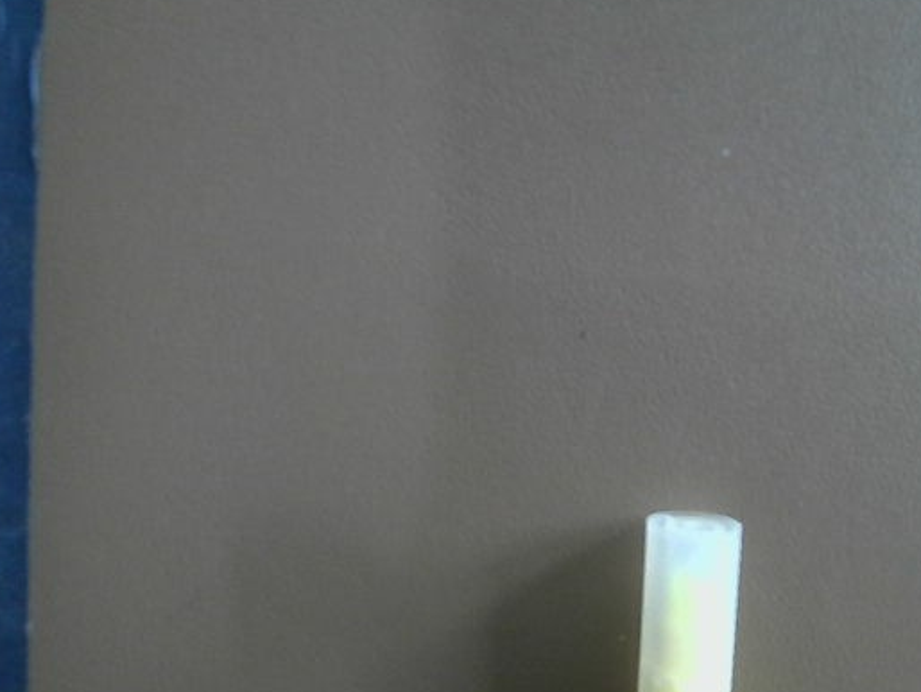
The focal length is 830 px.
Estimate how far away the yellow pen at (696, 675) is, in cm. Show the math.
Physical size ~ 1.5 cm
Endpoints: (639, 672), (732, 677)
Apparent size = sqrt((732 - 639)**2 + (677 - 672)**2) = 93 px
Distance = focal length * physical size / apparent size = 830 * 1.5 / 93 = 13.4 cm
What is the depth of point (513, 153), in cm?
13.6
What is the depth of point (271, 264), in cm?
13.7
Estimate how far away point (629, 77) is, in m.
0.14
